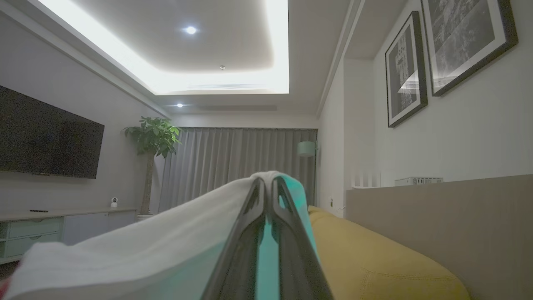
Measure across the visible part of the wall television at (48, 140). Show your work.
True size ≈ 74.8 cm
Edge pixels: (46, 175), (52, 105)
Apparent size = √((52 − 46)² + (175 − 105)²) = 70 px
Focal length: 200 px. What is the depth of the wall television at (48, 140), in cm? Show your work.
Distance from the camera = focal length × true size ÷ apparent size = 200 × 74.8 ÷ 70 = 213.7 cm
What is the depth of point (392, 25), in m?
1.559
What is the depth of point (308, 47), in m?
2.300
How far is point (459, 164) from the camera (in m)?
0.885
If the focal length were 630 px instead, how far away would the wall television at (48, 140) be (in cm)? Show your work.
Distance from the camera = focal length × true size ÷ apparent size = 630 × 74.8 ÷ 70 = 673.2 cm
